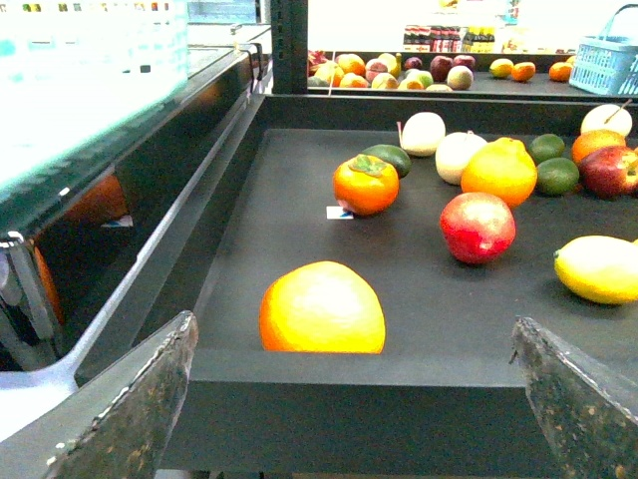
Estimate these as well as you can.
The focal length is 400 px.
Compute the depth of the golden-orange round fruit located at (321, 308) in camera coordinates. Use cm. Answer in a sentence.
The camera's distance to the golden-orange round fruit located at (321, 308) comes out to 27.9 cm.
Compute the depth of pixel (626, 155) in camera coordinates. Use cm. Answer in a sentence.
The camera's distance to pixel (626, 155) comes out to 60.7 cm.
Compute the depth of pixel (573, 211) in camera coordinates. Use cm. Answer in a sentence.
The camera's distance to pixel (573, 211) comes out to 59.0 cm.
Compute the depth of pixel (574, 321) in camera coordinates. Use cm. Answer in a sentence.
The camera's distance to pixel (574, 321) comes out to 37.7 cm.
Compute the depth of pixel (171, 405) in camera coordinates. Use cm. Answer in a sentence.
The camera's distance to pixel (171, 405) comes out to 8.6 cm.
Compute the depth of pixel (545, 366) in camera coordinates. Use cm. Answer in a sentence.
The camera's distance to pixel (545, 366) comes out to 8.6 cm.
